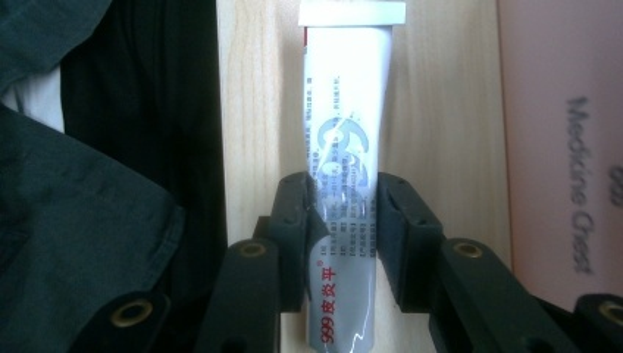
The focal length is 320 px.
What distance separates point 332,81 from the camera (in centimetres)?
9.0

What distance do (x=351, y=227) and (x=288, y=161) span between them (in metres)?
0.042

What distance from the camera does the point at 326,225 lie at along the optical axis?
9.2 cm

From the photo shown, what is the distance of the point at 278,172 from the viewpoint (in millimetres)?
121

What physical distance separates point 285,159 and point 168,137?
120mm

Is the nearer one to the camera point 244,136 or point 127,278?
point 244,136

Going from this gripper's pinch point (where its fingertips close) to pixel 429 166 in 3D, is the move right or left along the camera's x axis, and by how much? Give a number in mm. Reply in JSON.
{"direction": "right", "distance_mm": 40}

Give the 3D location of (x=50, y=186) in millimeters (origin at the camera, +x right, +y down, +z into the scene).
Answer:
(-149, 5, 181)

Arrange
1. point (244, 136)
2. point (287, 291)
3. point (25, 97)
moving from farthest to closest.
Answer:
point (25, 97), point (244, 136), point (287, 291)

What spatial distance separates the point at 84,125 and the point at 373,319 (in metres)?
0.200

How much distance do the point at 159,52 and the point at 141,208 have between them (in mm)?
99

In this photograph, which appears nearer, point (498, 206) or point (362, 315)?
point (362, 315)

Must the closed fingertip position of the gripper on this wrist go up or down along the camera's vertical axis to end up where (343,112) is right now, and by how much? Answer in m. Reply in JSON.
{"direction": "up", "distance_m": 0.027}

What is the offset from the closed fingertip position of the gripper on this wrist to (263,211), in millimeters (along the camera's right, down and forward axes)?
(-27, 5, 9)

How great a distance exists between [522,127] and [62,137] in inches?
9.15

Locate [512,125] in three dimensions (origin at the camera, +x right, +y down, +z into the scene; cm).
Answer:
(8.3, -2.1, 13.0)

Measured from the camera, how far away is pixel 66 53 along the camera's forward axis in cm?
18.9

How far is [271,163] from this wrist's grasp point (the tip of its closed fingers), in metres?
0.029

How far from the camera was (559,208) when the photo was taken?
108 mm

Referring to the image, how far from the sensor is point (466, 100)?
0.133m

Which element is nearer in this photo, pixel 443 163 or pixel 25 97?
pixel 443 163

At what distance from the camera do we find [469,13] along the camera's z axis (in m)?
0.131

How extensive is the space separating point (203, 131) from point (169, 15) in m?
0.076

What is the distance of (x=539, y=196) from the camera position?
0.116 m

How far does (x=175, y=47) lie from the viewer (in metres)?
0.205

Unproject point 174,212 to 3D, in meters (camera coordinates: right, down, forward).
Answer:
(-0.086, 0.022, 0.200)

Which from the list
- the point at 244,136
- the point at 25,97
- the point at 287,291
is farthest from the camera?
the point at 25,97
